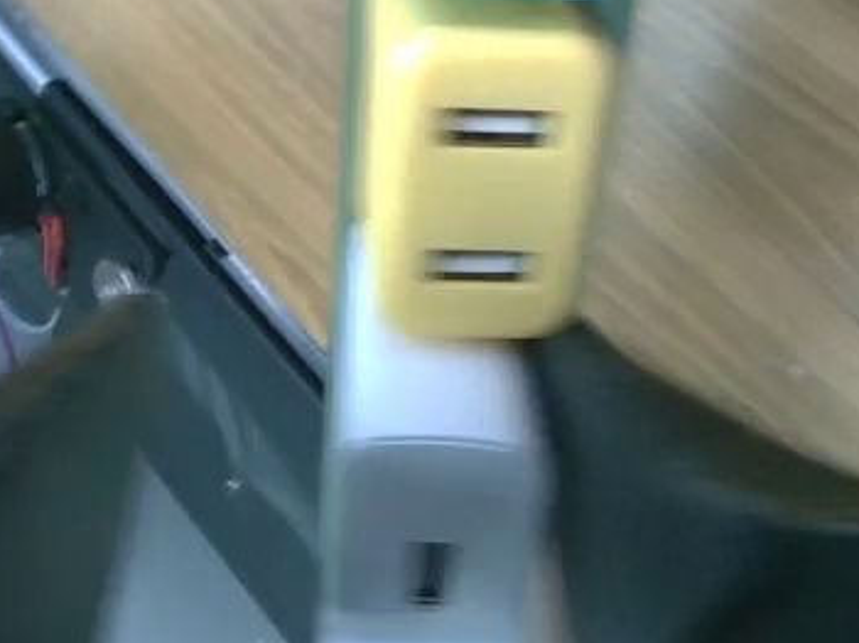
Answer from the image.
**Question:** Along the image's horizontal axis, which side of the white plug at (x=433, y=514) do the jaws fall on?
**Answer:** Left

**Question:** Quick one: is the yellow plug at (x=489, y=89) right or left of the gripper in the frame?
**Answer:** Right

